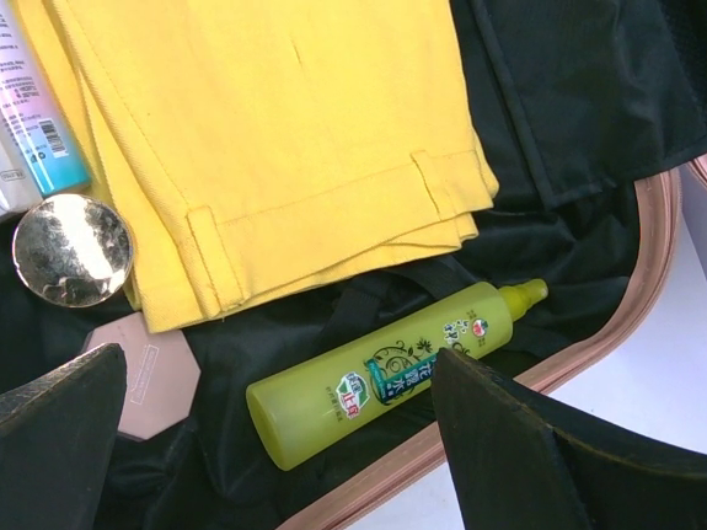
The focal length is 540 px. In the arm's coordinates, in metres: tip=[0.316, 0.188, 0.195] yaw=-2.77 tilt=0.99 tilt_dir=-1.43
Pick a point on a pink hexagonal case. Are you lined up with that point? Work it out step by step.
Pink hexagonal case: pixel (157, 383)
Where the gripper would land, going straight down: (189, 347)
Error right in the picture ≈ -0.018 m
Error up in the picture ≈ -0.019 m
Picture right, in the arm's axes = (cos(yaw), sin(yaw)) = (cos(-2.77), sin(-2.77)) = (-0.932, -0.363)
Picture up, in the arm's axes = (-sin(yaw), cos(yaw)) = (0.363, -0.932)
Move = error right × picture right + error up × picture up = -0.018 × (-0.932, -0.363) + (-0.019) × (0.363, -0.932) = (0.010, 0.024) m
Goal = tip + move = (0.316, 0.188) + (0.010, 0.024) = (0.326, 0.212) m
Length of the move = √(0.010² + 0.024²) = 0.026 m
Lined up (within 0.02 m)? 0.026 ≥ 0.02, so no
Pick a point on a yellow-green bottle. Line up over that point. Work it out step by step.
Yellow-green bottle: pixel (387, 375)
Where the gripper would land, going straight down: (189, 347)
Error right in the picture ≈ 0.101 m
Error up in the picture ≈ -0.016 m
Picture right, in the arm's axes = (cos(yaw), sin(yaw)) = (cos(-2.77), sin(-2.77)) = (-0.932, -0.363)
Picture up, in the arm's axes = (-sin(yaw), cos(yaw)) = (0.363, -0.932)
Move = error right × picture right + error up × picture up = 0.101 × (-0.932, -0.363) + (-0.016) × (0.363, -0.932) = (-0.100, -0.022) m
Goal = tip + move = (0.316, 0.188) + (-0.100, -0.022) = (0.216, 0.166) m
Length of the move = √((-0.100)² + (-0.022)²) = 0.102 m
Lined up before the move (within 0.02 m)? 0.102 ≥ 0.02, so no
